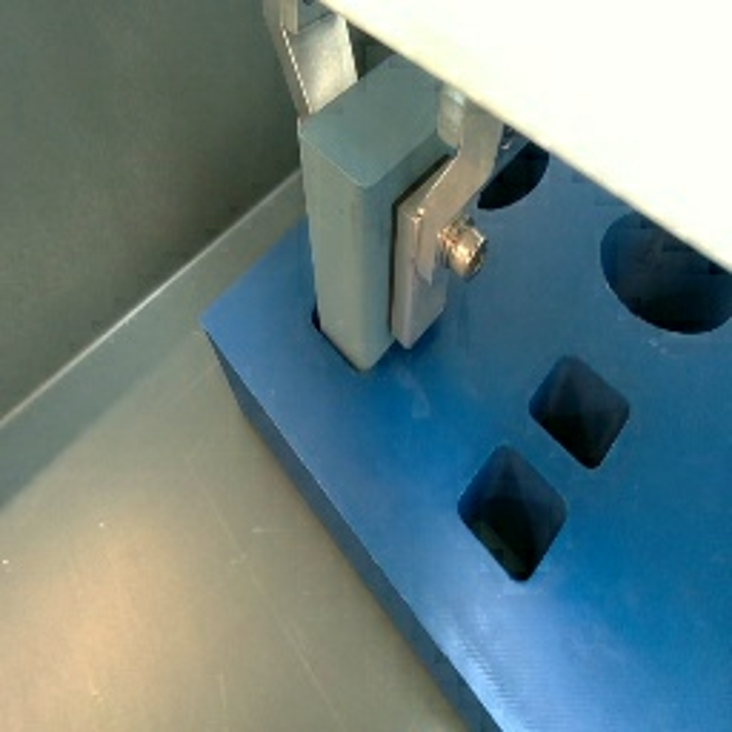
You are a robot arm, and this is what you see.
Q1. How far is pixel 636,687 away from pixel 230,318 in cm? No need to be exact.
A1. 14 cm.

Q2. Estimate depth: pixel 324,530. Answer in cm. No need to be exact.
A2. 18 cm.

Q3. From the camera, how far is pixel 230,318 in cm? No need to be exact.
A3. 16 cm.

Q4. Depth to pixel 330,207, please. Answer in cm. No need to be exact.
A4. 11 cm.

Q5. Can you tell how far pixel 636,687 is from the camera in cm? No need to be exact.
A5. 10 cm.

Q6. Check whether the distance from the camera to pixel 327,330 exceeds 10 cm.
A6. Yes.

